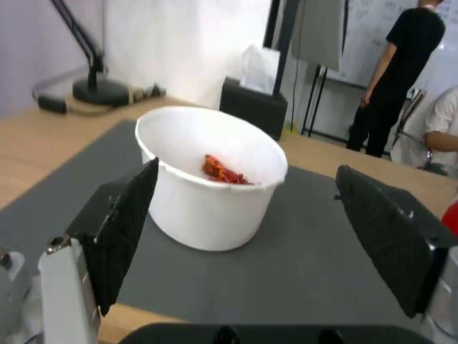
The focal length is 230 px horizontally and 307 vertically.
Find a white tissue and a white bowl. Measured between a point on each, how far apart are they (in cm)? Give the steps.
White tissue: at (260, 60), depth ≈ 70.4 cm
White bowl: at (209, 215), depth ≈ 29.4 cm
Gap in the image plane ≈ 32.0 cm
Depth gap = 70.4 - 29.4 = 41.0 cm
Distance = √(gap in the image plane² + depth gap²) = √(32.0² + 41.0²) = 52.0 cm
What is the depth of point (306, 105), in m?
2.922
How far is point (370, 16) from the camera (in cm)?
248.6
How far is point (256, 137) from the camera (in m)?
0.425
